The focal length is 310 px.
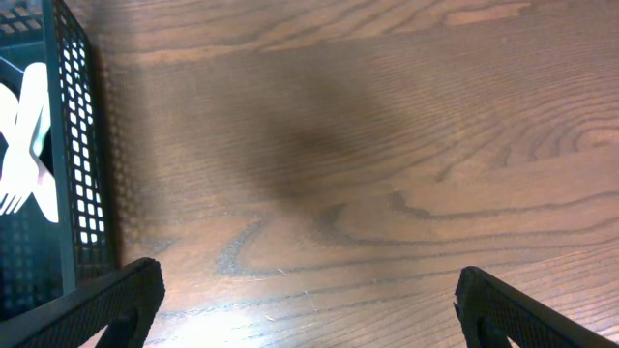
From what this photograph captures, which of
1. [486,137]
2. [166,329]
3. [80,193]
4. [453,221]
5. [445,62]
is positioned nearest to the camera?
[80,193]

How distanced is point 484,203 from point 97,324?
33.1 centimetres

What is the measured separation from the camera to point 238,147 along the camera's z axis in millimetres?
311

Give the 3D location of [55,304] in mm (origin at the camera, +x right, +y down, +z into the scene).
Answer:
(-54, 28, 66)

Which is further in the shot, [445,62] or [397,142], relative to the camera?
[445,62]

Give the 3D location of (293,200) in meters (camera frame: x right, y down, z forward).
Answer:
(-0.013, 0.027, 0.301)

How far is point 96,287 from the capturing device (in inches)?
2.91

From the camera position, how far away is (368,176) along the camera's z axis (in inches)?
12.31

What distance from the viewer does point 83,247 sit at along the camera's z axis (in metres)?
0.224

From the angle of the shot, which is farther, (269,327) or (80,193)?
(269,327)

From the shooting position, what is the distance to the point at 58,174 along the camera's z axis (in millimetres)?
217

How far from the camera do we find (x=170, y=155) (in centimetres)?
30.4

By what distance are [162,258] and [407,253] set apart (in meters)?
0.224

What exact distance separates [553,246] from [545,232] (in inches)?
0.56

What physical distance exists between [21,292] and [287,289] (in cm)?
22.3

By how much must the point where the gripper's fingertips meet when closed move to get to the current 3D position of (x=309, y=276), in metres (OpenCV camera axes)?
(0.003, 0.060, 0.189)

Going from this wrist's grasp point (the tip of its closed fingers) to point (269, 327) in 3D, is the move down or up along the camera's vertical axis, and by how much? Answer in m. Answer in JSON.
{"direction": "down", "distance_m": 0.099}

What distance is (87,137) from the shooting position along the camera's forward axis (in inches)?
10.62

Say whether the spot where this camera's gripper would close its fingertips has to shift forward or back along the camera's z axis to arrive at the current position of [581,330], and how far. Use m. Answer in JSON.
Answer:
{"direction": "back", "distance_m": 0.034}

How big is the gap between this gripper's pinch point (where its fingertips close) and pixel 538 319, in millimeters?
57

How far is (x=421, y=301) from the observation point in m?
0.285

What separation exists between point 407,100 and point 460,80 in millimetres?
69

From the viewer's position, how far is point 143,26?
340 millimetres

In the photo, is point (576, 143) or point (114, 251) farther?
point (576, 143)

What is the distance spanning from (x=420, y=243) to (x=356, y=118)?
0.139m

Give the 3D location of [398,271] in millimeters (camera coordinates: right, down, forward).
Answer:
(86, 92, 291)

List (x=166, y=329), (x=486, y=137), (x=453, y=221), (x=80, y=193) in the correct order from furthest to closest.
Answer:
(x=486, y=137)
(x=453, y=221)
(x=166, y=329)
(x=80, y=193)
